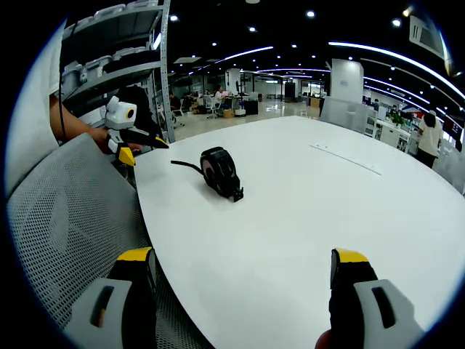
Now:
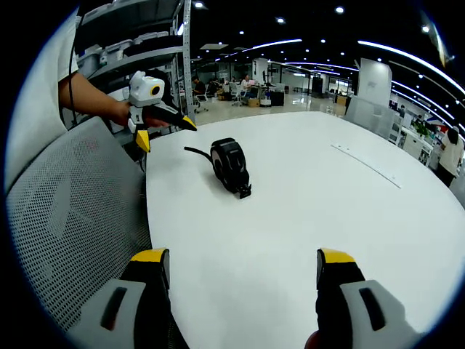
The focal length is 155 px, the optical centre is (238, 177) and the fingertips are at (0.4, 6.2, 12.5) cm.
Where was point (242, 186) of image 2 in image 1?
[234, 190]
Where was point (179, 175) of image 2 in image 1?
[169, 187]
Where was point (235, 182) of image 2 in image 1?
[227, 187]
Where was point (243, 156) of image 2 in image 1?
[233, 162]
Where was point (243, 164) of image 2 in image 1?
[234, 170]
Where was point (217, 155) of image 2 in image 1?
[208, 164]
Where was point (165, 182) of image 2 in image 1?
[157, 194]
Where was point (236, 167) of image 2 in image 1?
[228, 173]
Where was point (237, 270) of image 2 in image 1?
[236, 272]
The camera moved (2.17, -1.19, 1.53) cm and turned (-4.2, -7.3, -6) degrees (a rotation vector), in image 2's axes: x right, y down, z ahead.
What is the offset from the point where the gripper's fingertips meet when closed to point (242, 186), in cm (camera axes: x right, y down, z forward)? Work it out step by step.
Match in image 1: (234, 190)
Lens distortion: small
Without the rotation = (234, 190) rotated by (4.2, 7.3, 6) degrees = (253, 179)
Disparity in x = 253 − 242 = 11 px
Pixels from centre = 253 − 238 = 15 px
Depth = (focal length × move right − pixels from centre × move ahead) / disparity = (155 × 2.17 − 15 × 1.53) / 11 = (336.35 − 22.95) / 11 = 313.4 / 11 = 28.5 cm
Right of the camera = (x − centre x) × depth / focal length = (242 − 238) × 28.5 / 155 = 0.7 cm
Down from the camera = (y − centre y) × depth / focal length = (186 − 177) × 28.5 / 155 = 1.7 cm
From the fingertips = (right, down, depth) − fingertips = (0.7, 1.7, 28.5) − (0.4, 6.2, 12.5) = (0.3, -4.5, 16.0) cm
Between the fingers? no
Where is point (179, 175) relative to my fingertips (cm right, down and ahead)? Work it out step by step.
Match in image 1: (169, 187)
Lens distortion: too large to triangulate
Depth ≈ 34.2 cm
Right of the camera ≈ -13.9 cm
Down from the camera ≈ -0.5 cm
From the fingertips = (right, down, depth) − fingertips = (-13.9, -0.5, 34.2) − (0.4, 6.2, 12.5) = (-14.3, -6.7, 21.7) cm
Between the fingers? no
